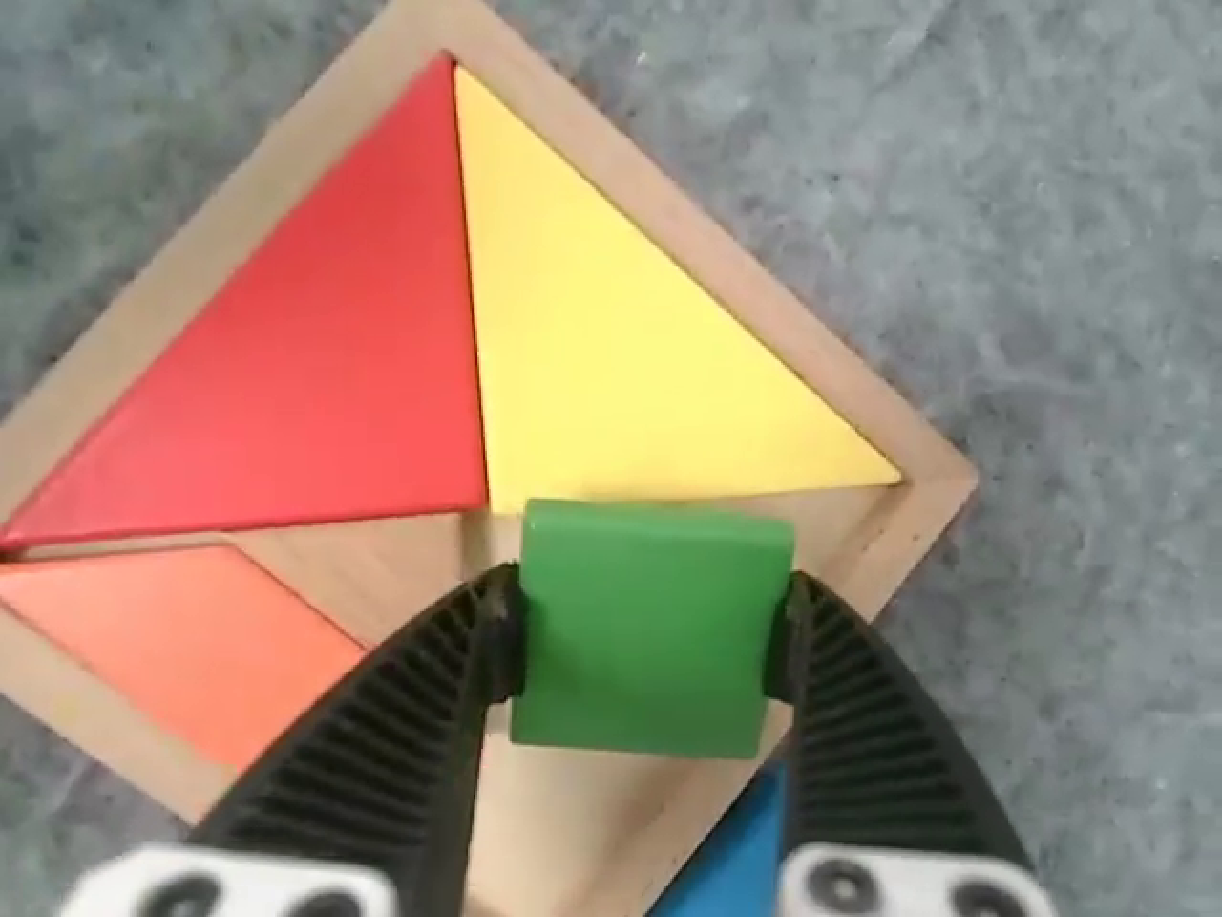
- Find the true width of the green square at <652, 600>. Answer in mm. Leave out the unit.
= 34
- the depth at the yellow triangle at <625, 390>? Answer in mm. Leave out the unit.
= 138
